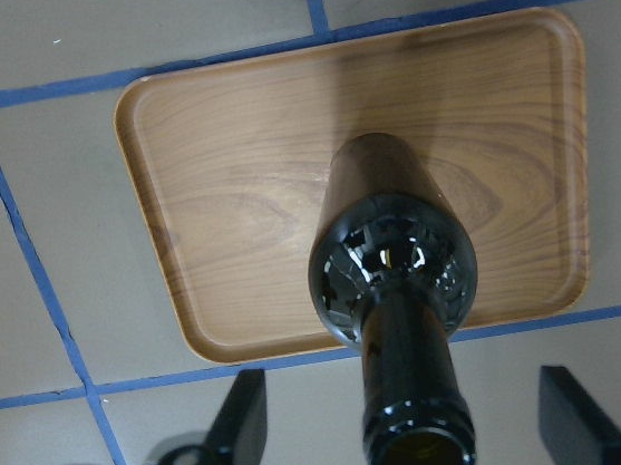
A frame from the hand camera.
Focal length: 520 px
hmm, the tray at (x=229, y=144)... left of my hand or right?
Left.
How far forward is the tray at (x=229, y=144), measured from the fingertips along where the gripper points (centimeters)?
About 20.6 centimeters.
